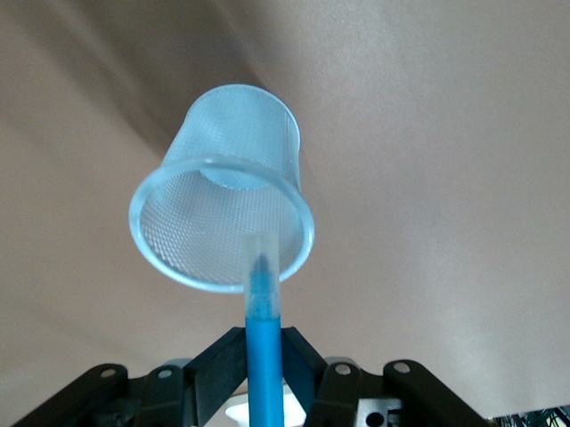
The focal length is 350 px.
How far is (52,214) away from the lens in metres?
0.28

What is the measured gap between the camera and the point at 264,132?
16.9 centimetres

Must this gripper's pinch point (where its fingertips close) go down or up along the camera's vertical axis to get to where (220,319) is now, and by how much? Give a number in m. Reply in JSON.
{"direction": "down", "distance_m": 0.057}

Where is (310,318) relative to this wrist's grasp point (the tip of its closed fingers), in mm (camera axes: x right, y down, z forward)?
(37, 55, 219)

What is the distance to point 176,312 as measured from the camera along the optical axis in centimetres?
37.1

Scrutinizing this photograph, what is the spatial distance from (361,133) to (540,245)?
0.22 metres

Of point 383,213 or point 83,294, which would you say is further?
point 83,294

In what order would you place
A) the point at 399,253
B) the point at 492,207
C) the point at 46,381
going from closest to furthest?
the point at 492,207 < the point at 399,253 < the point at 46,381

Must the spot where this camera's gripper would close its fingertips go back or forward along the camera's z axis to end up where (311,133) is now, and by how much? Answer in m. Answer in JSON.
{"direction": "forward", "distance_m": 0.070}

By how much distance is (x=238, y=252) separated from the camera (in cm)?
20.9

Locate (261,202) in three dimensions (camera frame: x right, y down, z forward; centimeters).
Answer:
(-1.8, -0.9, 23.6)

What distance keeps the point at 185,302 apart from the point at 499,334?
376mm

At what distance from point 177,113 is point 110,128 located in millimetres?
48

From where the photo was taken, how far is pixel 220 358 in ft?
0.41

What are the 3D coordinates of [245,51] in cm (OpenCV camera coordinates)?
(-2.4, -9.4, 19.7)

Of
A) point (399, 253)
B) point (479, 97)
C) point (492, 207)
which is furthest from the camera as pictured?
point (399, 253)

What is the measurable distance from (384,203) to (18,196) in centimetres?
28.5

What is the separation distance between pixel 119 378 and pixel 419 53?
217 millimetres

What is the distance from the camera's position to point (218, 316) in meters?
0.38

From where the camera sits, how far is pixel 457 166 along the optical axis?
0.26 m

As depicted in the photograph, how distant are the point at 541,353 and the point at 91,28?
596 mm

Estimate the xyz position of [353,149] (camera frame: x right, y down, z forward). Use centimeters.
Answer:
(4.6, -4.6, 24.3)

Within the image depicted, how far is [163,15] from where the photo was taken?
7.27 inches

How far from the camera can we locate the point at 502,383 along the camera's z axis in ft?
1.70

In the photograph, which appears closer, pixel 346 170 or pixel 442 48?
pixel 442 48

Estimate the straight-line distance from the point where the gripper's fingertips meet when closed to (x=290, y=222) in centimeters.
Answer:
6.5
